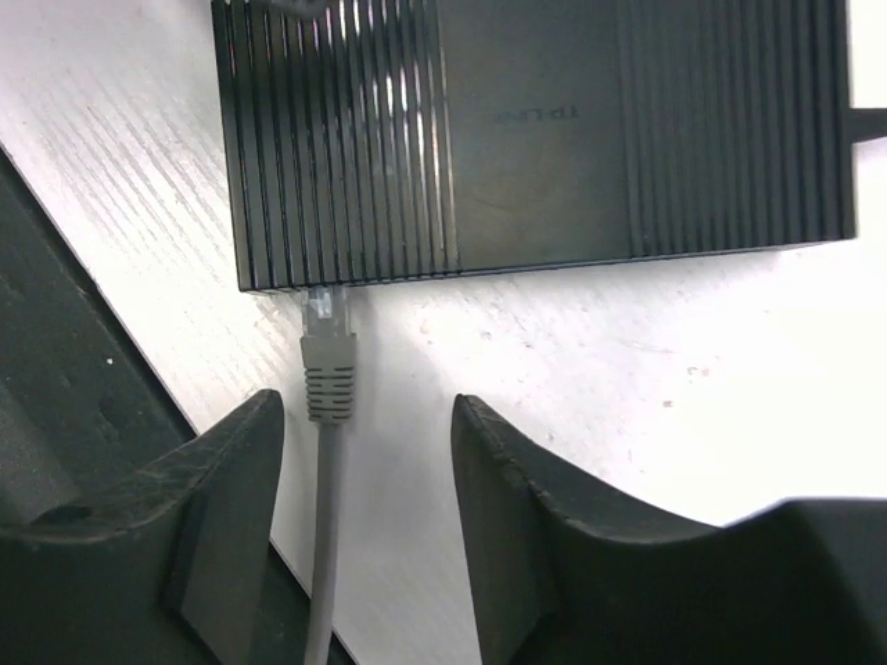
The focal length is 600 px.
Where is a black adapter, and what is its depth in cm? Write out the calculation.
Position in the image: (466, 137)
Edge pixels: (226, 145), (848, 121)
Span in the image = sqrt((848 - 226)**2 + (145 - 121)**2) = 622 px
Physical span ~ 13.7 cm
Distance from the camera = focal length * physical span / span in the image = 600 * 13.7 / 622 = 13.2 cm
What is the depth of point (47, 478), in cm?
16.6
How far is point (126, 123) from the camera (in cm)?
16.0
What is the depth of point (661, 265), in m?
0.16
